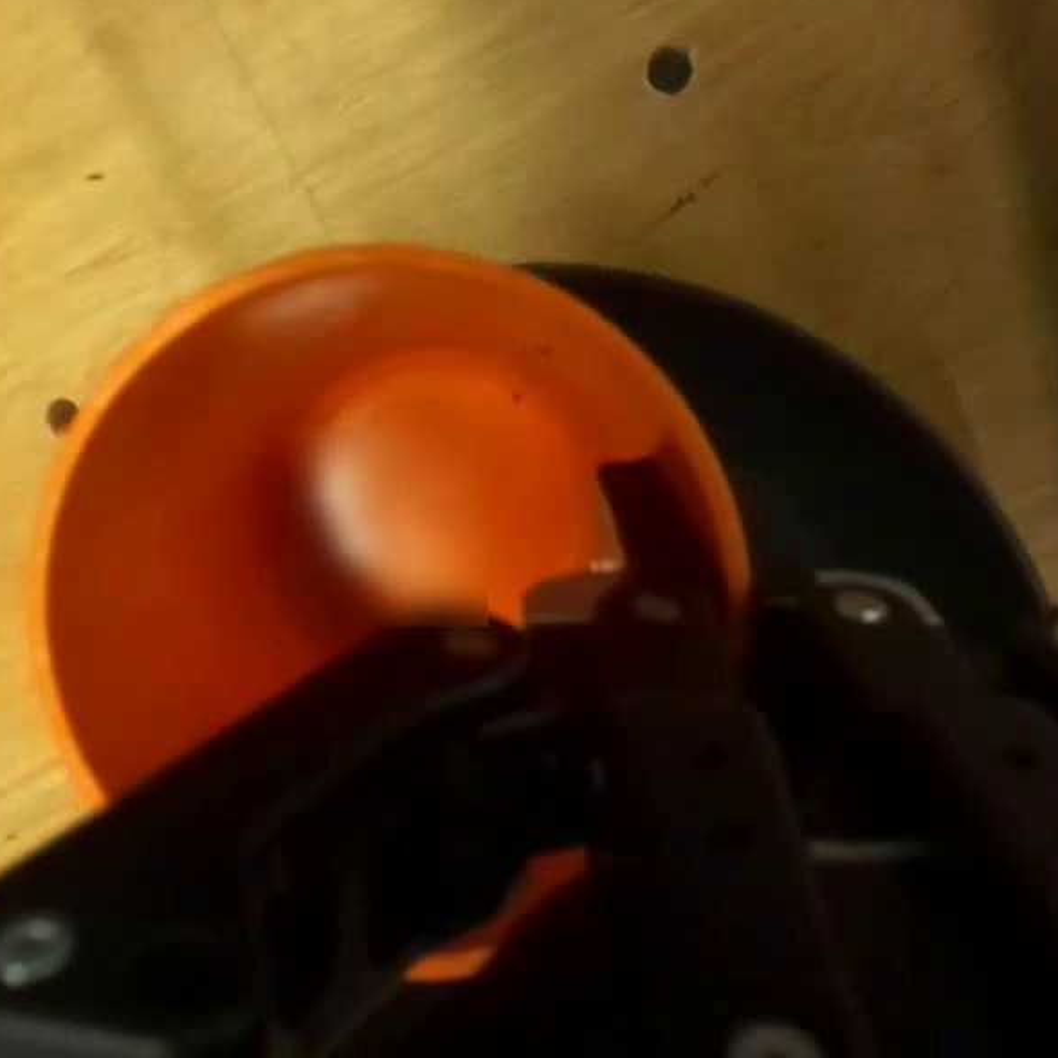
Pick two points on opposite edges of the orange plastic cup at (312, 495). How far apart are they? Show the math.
True span ≈ 8.1 cm
Opposite edges: (32, 576), (674, 392)
Apparent span = √((674 − 32)² + (576 − 392)²) = 668 px
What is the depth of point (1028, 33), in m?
0.251
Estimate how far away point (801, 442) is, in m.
0.236
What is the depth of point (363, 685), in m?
0.113
